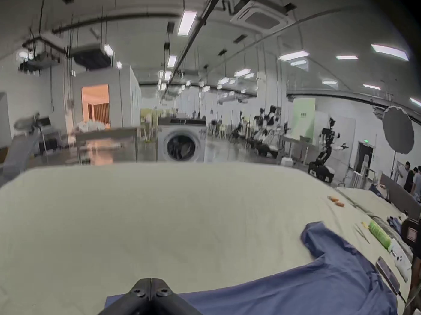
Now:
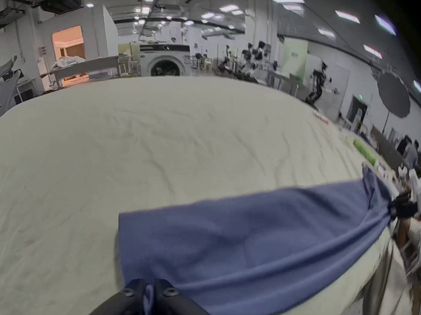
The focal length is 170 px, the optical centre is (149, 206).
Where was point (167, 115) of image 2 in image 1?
[170, 258]
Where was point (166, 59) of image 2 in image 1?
[182, 133]
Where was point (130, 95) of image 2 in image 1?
[136, 204]
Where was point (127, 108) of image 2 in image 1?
[129, 236]
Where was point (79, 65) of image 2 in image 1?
[99, 132]
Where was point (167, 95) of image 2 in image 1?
[177, 208]
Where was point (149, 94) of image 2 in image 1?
[157, 206]
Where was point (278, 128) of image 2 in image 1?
[294, 257]
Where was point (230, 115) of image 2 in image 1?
[242, 251]
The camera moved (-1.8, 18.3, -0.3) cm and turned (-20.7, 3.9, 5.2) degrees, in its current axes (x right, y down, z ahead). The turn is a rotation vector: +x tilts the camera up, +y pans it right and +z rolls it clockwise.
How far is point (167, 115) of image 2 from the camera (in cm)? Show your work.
In image 1: (170, 258)
Lens distortion: too large to triangulate
Depth by eye ≈ 34.4 cm
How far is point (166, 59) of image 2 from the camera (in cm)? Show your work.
In image 1: (182, 133)
Lens distortion: too large to triangulate
Depth by eye ≈ 144.9 cm
